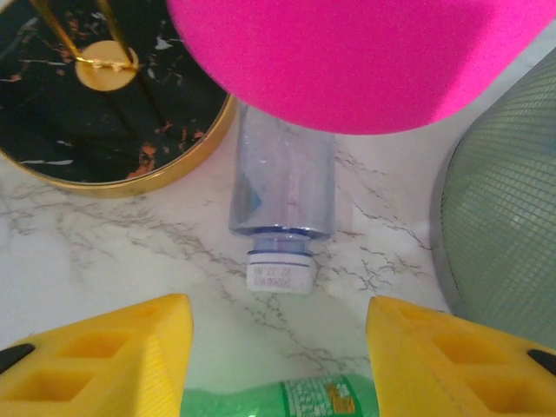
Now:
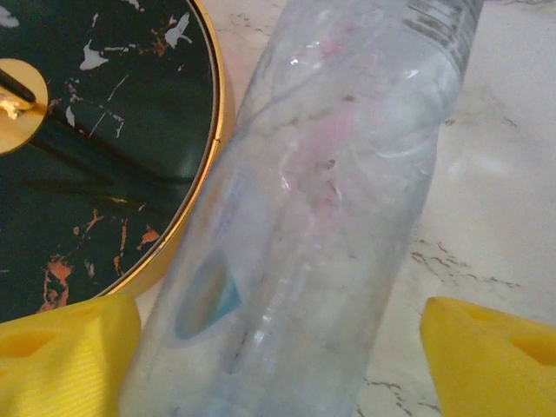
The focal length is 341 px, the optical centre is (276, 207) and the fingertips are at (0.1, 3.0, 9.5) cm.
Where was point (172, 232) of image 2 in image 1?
[210, 133]
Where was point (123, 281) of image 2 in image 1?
[184, 156]
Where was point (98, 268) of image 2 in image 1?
[170, 149]
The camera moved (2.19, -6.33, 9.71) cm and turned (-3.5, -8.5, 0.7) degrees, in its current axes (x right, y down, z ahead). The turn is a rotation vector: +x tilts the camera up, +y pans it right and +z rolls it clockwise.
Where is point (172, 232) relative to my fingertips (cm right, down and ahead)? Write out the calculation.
Match in image 1: (210, 133)
Lens distortion: small
Corrected for the turn = (210, 133) rotated by (3.5, 8.5, -0.7) degrees = (260, 113)
Shift in y = 113 - 232 = -119 px
Pixels from centre = 113 - 207 = -94 px
Depth = (focal length * move down - pixels from centre * move ahead) / shift = (341 * (-6.33) - (-94) * 9.71) / (-119) = (-2158.53 - (-912.74)) / (-119) = -1245.79 / (-119) = 10.5 cm
Right of the camera = (x - centre x) * depth / focal length = (172 - 276) * 10.5 / 341 = -3.2 cm
Down from the camera = (y - centre y) * depth / focal length = (232 - 207) * 10.5 / 341 = 0.8 cm
From the fingertips = (right, down, depth) - fingertips = (-3.2, 0.8, 10.5) - (0.1, 3.0, 9.5) = (-3.3, -2.2, 1.0) cm
Between the fingers? no
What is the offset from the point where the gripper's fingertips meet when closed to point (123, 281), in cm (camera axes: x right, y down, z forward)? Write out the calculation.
Match in image 1: (184, 156)
Lens distortion: small
Corrected for the turn = (184, 156) rotated by (3.5, 8.5, -0.7) degrees = (235, 137)
Shift in y = 137 - 281 = -144 px
Pixels from centre = 137 - 207 = -70 px
Depth = (focal length * move down - pixels from centre * move ahead) / shift = (341 * (-6.33) - (-70) * 9.71) / (-144) = (-2158.53 - (-679.7)) / (-144) = -1478.83 / (-144) = 10.3 cm
Right of the camera = (x - centre x) * depth / focal length = (123 - 276) * 10.3 / 341 = -4.6 cm
Down from the camera = (y - centre y) * depth / focal length = (281 - 207) * 10.3 / 341 = 2.2 cm
From the fingertips = (right, down, depth) - fingertips = (-4.6, 2.2, 10.3) - (0.1, 3.0, 9.5) = (-4.7, -0.8, 0.8) cm
Between the fingers? maybe
